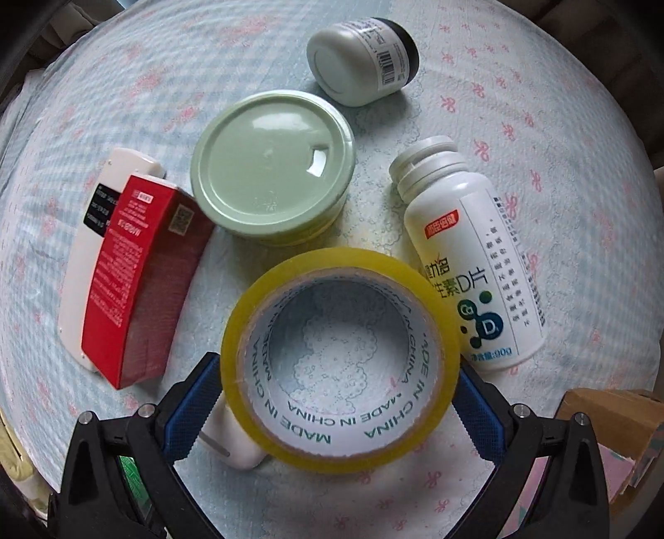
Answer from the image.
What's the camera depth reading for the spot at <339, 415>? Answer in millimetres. 126 millimeters
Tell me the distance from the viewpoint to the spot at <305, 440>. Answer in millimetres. 97 millimeters
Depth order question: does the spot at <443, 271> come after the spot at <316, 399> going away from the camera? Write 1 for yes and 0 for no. 0
